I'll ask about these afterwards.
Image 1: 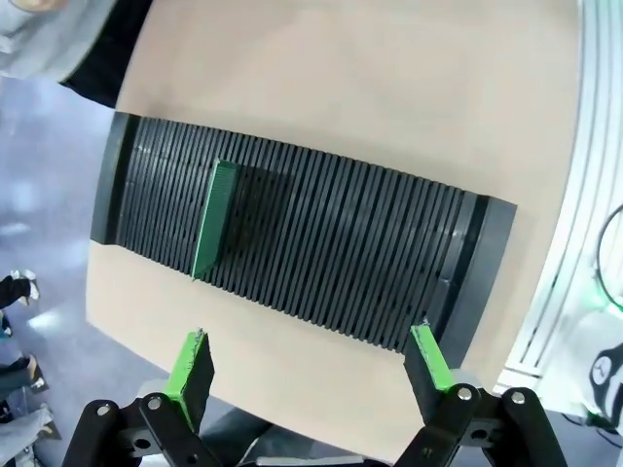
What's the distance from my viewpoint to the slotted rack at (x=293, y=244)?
roughly 37.0cm
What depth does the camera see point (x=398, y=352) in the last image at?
roughly 35.2cm
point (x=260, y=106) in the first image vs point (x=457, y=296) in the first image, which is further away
point (x=260, y=106) in the first image
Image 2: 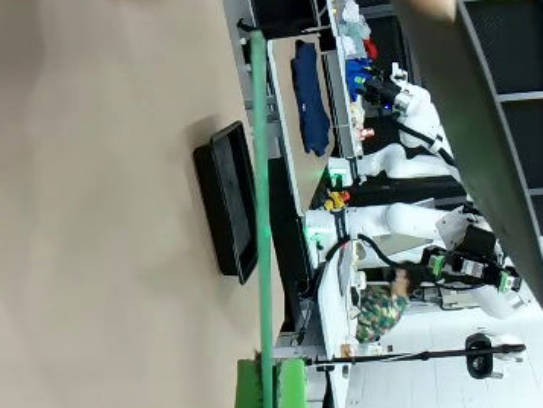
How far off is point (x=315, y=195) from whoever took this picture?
roughly 224.9cm
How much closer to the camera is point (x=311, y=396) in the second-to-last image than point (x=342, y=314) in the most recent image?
189.8cm
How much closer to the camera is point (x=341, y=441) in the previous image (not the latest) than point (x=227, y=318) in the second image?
28.5cm
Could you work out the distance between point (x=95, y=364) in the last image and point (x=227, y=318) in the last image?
roughly 30.2cm
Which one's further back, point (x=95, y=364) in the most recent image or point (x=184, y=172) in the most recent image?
point (x=184, y=172) in the most recent image
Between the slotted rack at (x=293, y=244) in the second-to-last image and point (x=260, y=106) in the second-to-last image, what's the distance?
roughly 16.7cm
